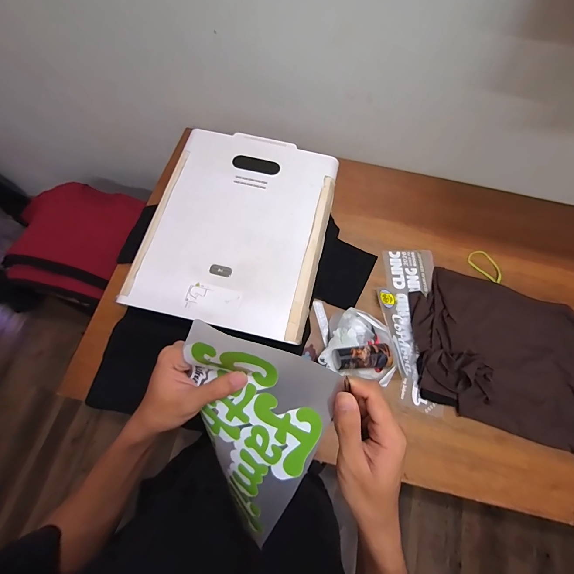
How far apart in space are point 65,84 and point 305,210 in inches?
52.20

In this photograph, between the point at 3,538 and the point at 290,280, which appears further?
the point at 3,538

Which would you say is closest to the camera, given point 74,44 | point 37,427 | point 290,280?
point 290,280

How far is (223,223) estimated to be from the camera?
2.315 ft

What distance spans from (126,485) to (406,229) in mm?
920

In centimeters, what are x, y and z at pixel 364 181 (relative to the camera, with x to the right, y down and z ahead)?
(25.7, -35.0, 99.9)

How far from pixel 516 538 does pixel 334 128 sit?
1877 mm

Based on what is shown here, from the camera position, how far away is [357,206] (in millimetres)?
959

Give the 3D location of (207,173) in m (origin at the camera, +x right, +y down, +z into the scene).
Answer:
(-0.200, -0.286, 0.758)

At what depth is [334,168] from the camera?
0.786 meters

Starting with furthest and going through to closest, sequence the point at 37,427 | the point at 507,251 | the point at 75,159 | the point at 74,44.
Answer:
the point at 75,159 > the point at 37,427 > the point at 74,44 > the point at 507,251

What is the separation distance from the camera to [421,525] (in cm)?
132.9

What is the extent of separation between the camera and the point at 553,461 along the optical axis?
0.719 metres

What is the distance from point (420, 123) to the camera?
93.5cm

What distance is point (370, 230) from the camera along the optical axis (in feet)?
3.045

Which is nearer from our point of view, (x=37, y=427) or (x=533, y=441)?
(x=533, y=441)

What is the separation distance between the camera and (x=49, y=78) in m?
1.236

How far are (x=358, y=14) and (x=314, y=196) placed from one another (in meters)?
0.540

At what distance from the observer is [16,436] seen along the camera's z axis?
4.562ft

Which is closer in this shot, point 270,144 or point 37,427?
point 270,144

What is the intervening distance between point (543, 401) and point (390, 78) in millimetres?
960

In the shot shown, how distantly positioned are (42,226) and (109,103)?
720mm

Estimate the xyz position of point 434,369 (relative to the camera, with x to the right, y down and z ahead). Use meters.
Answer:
(0.371, 0.206, 0.754)
